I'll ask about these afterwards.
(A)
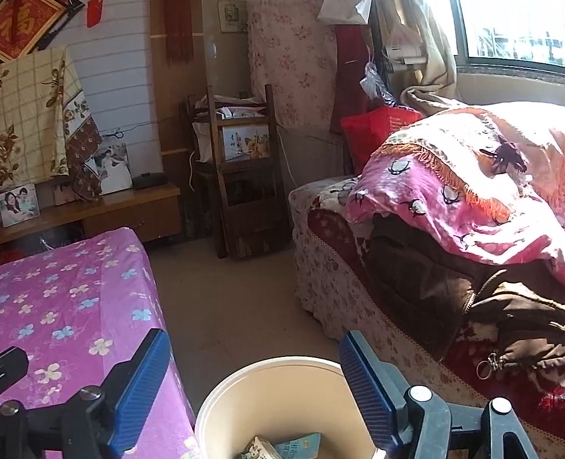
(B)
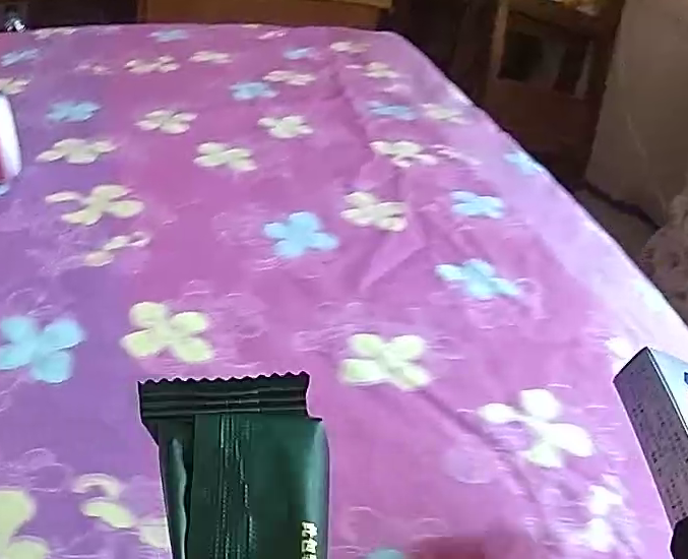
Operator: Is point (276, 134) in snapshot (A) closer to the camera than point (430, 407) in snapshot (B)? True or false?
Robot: false
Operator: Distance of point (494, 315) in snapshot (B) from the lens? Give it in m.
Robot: 0.30 m
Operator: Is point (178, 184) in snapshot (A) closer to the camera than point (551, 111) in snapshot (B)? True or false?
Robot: false
